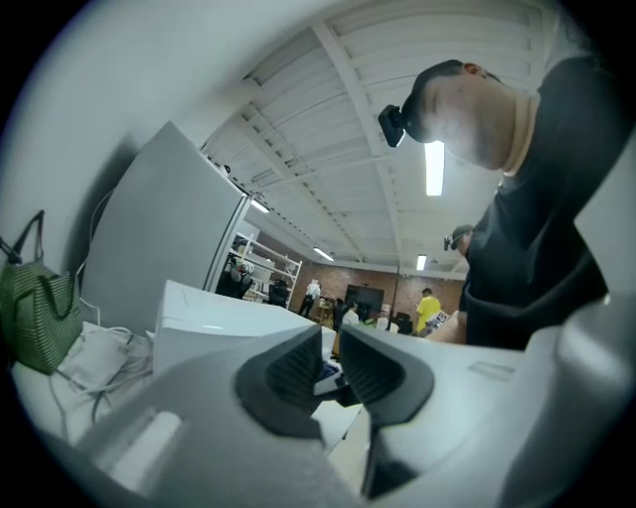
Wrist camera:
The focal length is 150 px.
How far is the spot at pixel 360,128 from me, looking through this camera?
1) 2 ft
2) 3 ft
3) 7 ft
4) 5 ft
4)
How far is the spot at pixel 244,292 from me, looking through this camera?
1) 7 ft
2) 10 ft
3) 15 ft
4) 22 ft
1)
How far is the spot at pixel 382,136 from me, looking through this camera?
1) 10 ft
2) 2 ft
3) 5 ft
3)
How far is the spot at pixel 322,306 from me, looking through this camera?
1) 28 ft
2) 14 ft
2)
